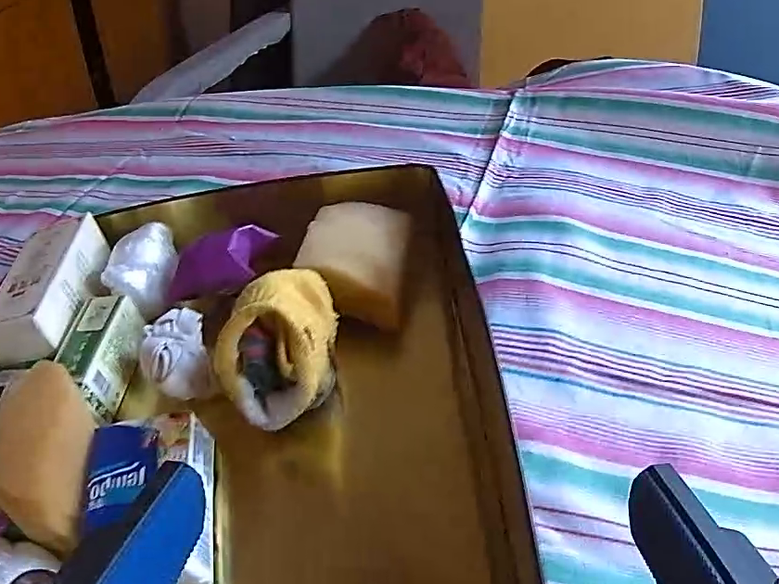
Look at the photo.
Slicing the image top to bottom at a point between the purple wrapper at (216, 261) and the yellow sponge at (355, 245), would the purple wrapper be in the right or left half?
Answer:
Left
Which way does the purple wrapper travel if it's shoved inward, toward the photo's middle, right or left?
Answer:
Right
